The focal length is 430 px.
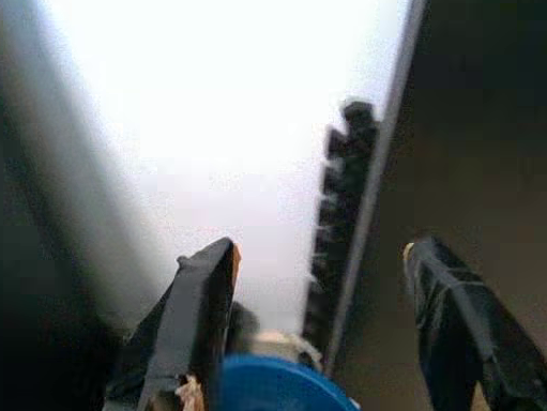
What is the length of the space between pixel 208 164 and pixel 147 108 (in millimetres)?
99

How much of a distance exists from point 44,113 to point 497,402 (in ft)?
1.831

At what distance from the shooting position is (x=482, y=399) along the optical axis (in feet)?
0.220

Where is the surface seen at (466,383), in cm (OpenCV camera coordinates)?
(3.2, 3.0, 7.2)

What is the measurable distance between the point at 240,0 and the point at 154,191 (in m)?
0.283

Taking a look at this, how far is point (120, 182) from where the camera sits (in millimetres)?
583

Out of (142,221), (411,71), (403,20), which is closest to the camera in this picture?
(411,71)

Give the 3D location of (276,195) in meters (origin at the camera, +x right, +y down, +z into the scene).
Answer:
(0.004, -0.014, 0.567)

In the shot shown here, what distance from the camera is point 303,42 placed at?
0.427 m

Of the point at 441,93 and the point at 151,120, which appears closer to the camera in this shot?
the point at 441,93

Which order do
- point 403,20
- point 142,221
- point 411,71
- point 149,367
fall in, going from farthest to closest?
1. point 142,221
2. point 403,20
3. point 411,71
4. point 149,367

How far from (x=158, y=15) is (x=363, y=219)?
0.276 meters

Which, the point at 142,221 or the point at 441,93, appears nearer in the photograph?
the point at 441,93

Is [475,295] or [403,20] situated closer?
[475,295]

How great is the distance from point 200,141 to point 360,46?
0.213 m

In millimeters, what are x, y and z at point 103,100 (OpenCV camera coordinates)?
(-193, -120, 493)

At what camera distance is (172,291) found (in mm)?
79

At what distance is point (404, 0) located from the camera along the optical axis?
1.291 feet

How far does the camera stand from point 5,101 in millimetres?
448

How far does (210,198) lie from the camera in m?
0.586

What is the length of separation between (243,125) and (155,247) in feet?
0.925

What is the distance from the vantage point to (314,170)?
1.748 feet

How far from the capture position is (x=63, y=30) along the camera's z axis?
0.436m
